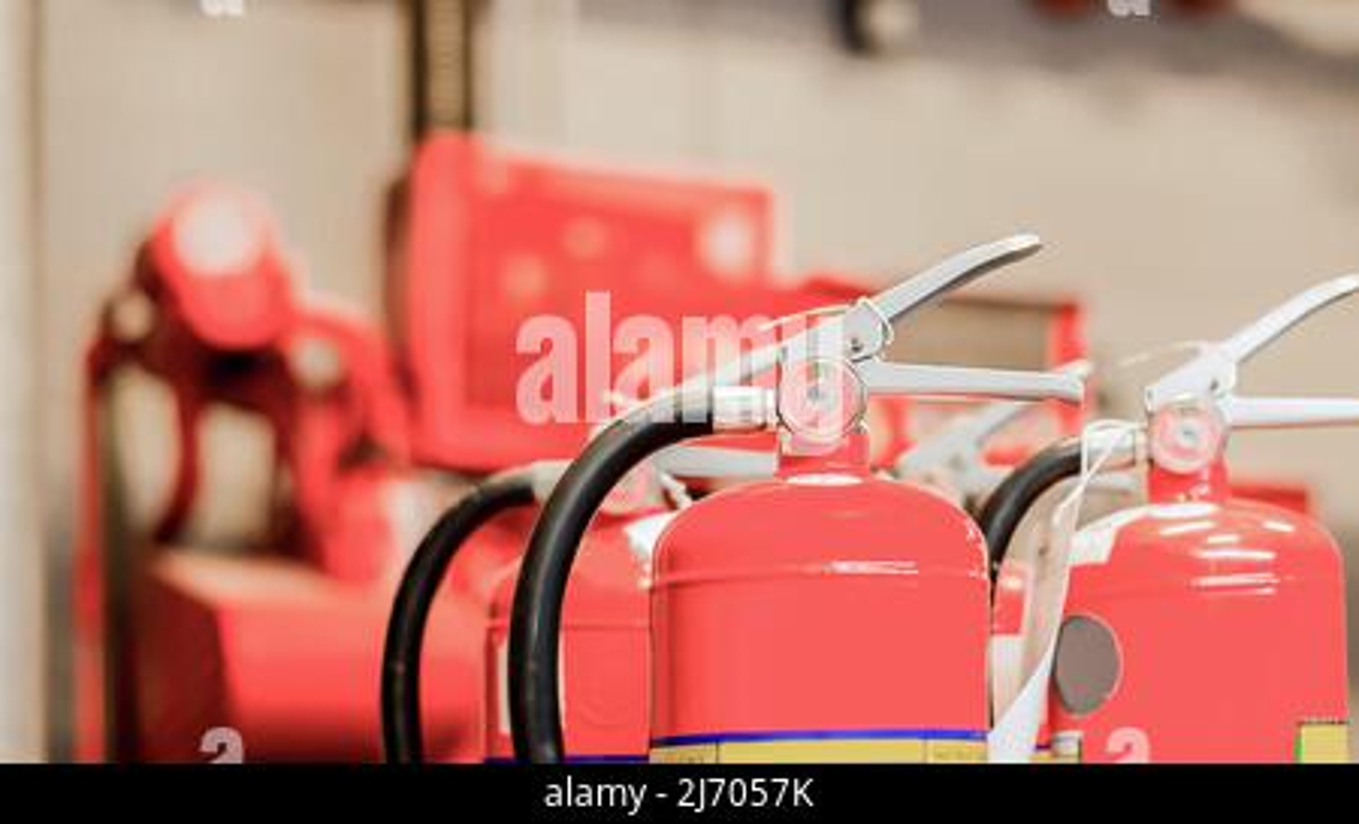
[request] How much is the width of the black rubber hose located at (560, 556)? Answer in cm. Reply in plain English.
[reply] For the black rubber hose located at (560, 556), the width is 2.1 cm.
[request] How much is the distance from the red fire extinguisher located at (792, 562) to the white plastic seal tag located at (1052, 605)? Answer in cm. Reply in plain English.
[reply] The Euclidean distance from the red fire extinguisher located at (792, 562) to the white plastic seal tag located at (1052, 605) measures 18.8 cm.
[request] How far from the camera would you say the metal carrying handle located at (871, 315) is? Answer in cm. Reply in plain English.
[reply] The range from the camera to the metal carrying handle located at (871, 315) is 167.5 cm.
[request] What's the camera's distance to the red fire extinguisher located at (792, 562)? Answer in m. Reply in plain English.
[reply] Measured from the camera, the red fire extinguisher located at (792, 562) is 1.614 m away.
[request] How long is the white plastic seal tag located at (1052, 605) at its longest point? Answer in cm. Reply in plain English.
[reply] Physically, the white plastic seal tag located at (1052, 605) is about 16.4 cm in length.
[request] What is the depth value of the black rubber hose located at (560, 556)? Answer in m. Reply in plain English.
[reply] The distance between the lens and the black rubber hose located at (560, 556) is 1.682 m.
